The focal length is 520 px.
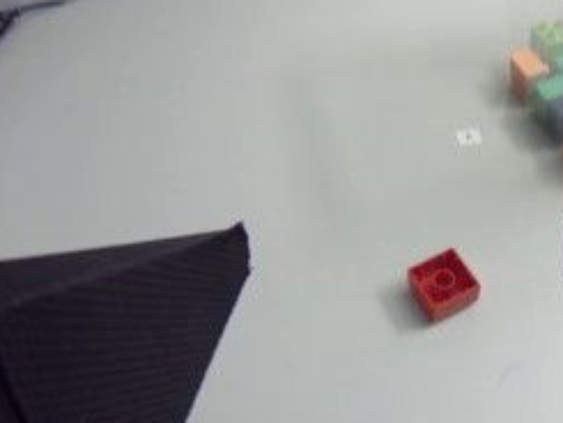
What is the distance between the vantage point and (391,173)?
1.232 ft

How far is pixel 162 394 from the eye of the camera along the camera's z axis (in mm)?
81

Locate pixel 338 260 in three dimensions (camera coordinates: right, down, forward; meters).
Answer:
(0.037, 0.033, 0.341)

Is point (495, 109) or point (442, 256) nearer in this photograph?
point (442, 256)

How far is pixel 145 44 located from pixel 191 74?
100mm

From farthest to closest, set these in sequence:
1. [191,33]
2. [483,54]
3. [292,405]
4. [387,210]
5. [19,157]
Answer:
[191,33], [19,157], [483,54], [387,210], [292,405]

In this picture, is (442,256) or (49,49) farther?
(49,49)

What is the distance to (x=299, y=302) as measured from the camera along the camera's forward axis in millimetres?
329

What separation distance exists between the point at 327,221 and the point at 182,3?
388mm

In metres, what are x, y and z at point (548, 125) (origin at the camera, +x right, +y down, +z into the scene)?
(0.201, -0.061, 0.354)

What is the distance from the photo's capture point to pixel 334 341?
12.10 inches

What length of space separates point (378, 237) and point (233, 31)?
30.9 centimetres

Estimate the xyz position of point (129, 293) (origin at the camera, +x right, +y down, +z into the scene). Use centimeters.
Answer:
(-2.2, 1.2, 7.3)

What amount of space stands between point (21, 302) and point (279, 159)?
0.360 m

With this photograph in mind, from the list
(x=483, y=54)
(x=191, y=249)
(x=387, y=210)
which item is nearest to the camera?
(x=191, y=249)

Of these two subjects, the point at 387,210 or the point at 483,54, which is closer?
the point at 387,210

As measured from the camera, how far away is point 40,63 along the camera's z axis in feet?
1.924

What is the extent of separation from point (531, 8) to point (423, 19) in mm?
177

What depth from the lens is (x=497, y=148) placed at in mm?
367

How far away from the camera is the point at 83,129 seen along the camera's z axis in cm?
48.3

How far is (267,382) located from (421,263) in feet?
0.381

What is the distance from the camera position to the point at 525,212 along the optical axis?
0.328 m

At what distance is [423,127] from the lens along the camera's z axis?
397 millimetres
